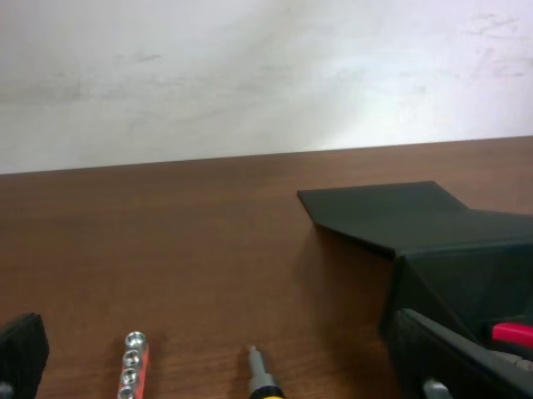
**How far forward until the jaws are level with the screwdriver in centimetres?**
9.4 centimetres

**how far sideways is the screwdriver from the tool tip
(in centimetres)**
right by 3.1 centimetres

